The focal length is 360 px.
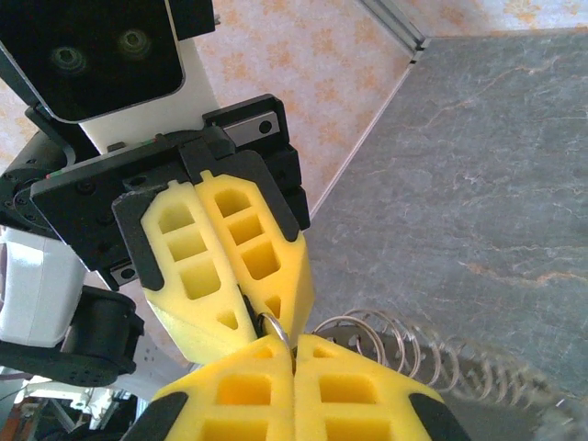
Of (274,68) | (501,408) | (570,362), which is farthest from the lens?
(274,68)

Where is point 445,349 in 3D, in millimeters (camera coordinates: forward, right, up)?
(402, 166, -149)

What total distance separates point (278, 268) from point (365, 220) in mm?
530

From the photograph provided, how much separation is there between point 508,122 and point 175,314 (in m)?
0.510

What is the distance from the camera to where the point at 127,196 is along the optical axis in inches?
4.56

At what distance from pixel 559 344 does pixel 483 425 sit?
4.16 inches

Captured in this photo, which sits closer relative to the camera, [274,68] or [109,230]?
[109,230]

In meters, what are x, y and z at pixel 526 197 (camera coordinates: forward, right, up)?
(0.409, 0.263, 0.023)

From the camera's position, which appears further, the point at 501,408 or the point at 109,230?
the point at 501,408

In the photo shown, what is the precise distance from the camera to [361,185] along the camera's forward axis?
2.226 ft

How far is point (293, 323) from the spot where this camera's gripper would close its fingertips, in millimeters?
9

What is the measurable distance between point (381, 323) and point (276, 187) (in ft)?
1.417

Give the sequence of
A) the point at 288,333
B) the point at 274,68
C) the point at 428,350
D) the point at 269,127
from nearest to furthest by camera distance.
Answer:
1. the point at 288,333
2. the point at 269,127
3. the point at 428,350
4. the point at 274,68

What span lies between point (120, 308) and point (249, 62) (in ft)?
1.645

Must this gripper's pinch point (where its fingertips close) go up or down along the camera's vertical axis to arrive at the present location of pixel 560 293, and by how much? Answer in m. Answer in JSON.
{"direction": "down", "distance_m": 0.038}

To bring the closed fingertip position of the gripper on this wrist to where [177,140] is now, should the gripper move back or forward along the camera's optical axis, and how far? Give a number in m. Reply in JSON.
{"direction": "forward", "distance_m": 0.039}

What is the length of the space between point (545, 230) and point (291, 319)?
0.384m

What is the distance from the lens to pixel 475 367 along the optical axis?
1.223 feet

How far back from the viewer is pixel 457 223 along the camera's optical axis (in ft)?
1.542

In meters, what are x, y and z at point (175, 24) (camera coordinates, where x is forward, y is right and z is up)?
(0.111, -0.038, 0.060)

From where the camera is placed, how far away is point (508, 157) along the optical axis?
1.472 feet

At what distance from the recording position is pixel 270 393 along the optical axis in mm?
67

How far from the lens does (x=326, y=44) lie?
72.1 cm

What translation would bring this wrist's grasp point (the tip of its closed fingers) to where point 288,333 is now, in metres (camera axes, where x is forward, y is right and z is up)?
(0.003, -0.003, 0.004)

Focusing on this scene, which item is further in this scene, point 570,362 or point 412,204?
point 412,204

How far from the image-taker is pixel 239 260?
4.19 inches

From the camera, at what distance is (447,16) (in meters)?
0.616
